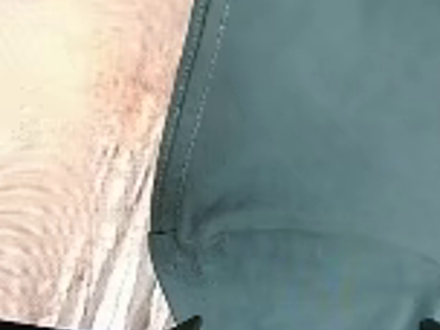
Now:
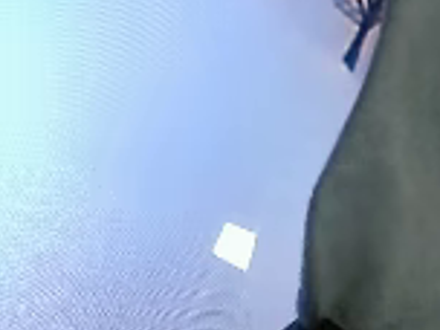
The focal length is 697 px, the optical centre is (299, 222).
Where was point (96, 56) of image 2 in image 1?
out of view
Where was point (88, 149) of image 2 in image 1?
out of view
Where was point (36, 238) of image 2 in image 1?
out of view
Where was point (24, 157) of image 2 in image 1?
out of view
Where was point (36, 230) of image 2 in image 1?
out of view
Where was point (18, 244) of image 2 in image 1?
out of view
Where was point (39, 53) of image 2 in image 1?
out of view
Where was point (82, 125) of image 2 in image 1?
out of view
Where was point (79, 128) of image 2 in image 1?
out of view
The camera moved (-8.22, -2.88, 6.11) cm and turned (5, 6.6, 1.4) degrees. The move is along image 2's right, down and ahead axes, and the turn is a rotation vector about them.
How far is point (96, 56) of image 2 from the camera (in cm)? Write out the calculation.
Match in image 1: out of view, so can't triangulate
Estimated depth ≈ 13.2 cm
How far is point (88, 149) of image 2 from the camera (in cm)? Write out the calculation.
Match in image 1: out of view, so can't triangulate
Estimated depth ≈ 13.7 cm
